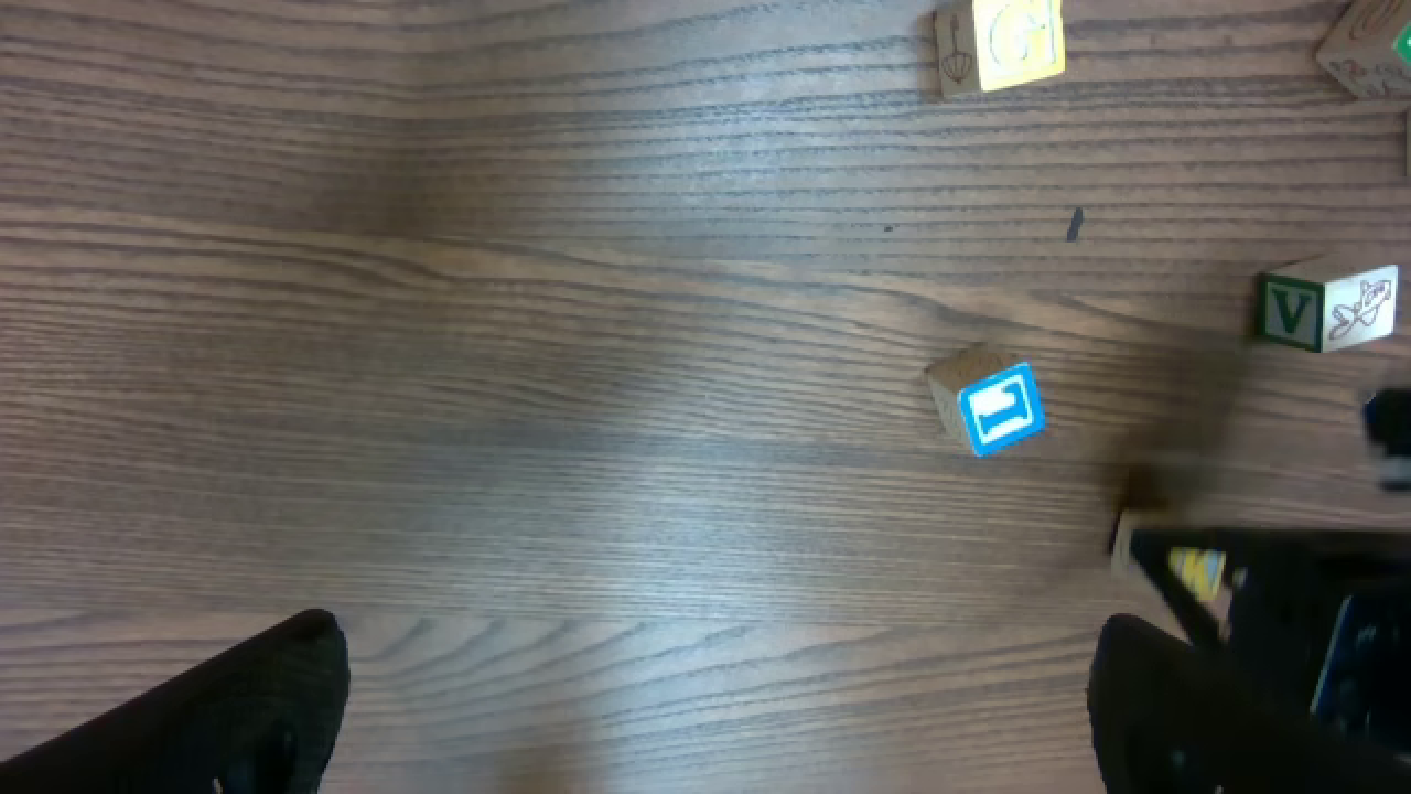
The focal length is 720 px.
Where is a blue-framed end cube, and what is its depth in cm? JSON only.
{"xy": [1002, 406], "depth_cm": 27.5}
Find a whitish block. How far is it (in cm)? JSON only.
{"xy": [1002, 47], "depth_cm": 23.3}
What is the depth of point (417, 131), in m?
0.25
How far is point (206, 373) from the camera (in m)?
0.27
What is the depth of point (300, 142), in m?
0.24
